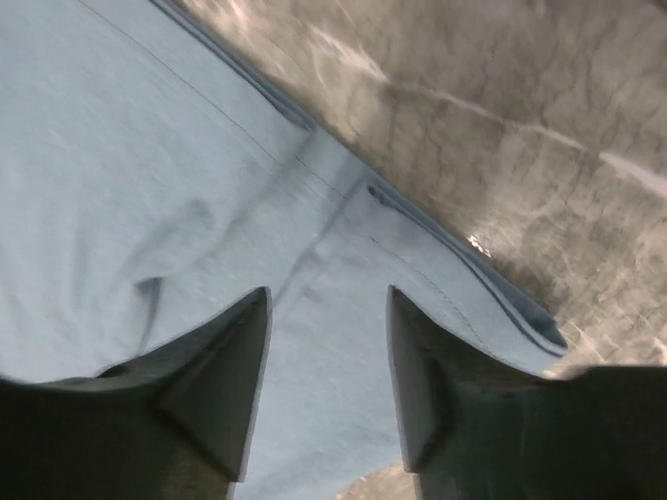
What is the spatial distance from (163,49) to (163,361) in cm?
13.2

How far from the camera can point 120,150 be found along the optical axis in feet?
0.61

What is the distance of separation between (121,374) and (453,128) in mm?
129

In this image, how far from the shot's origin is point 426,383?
7.8cm

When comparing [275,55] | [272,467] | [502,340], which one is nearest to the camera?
[275,55]

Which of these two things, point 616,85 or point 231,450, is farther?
point 616,85

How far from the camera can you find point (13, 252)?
23.4 cm

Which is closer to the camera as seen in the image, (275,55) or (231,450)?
(231,450)

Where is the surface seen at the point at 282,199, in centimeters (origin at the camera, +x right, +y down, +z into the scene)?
(-2.5, -2.1, 17.7)

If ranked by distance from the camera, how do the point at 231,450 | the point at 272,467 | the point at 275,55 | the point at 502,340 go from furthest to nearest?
the point at 272,467 → the point at 502,340 → the point at 275,55 → the point at 231,450

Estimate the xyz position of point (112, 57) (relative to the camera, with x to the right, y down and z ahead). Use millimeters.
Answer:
(-95, -78, 167)

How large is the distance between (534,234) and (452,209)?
0.03 metres

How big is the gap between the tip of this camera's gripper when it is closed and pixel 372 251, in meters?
0.04

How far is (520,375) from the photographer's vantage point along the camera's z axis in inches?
2.83

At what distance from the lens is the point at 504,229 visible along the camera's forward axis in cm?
16.1

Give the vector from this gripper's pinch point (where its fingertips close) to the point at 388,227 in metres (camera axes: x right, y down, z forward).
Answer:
(0.025, -0.027, 0.022)

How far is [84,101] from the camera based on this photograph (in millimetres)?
179

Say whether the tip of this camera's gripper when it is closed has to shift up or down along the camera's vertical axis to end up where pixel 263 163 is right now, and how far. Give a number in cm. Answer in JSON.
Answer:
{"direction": "up", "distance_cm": 5.4}

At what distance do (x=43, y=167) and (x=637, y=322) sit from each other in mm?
280

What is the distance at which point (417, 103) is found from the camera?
14.8 centimetres

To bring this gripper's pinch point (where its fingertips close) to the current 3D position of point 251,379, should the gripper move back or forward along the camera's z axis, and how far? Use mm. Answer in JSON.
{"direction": "back", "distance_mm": 30}

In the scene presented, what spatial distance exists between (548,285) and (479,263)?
0.03 metres

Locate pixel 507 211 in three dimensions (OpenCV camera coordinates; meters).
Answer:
(0.064, -0.014, 0.157)

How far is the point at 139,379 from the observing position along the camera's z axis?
0.227 feet

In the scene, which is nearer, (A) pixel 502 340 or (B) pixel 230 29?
(B) pixel 230 29

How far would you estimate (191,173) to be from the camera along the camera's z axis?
18.2cm

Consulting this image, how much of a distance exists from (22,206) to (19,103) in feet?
0.19
